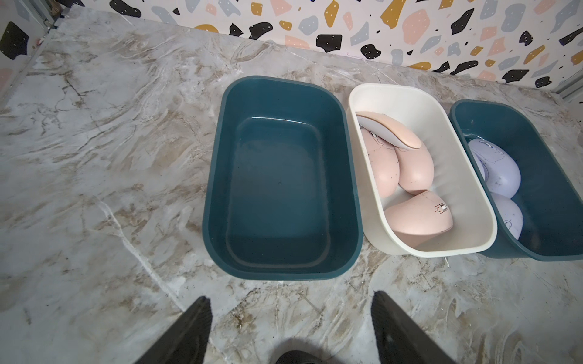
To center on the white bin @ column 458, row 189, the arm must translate right.
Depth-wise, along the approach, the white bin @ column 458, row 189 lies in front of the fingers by 7.7 in.
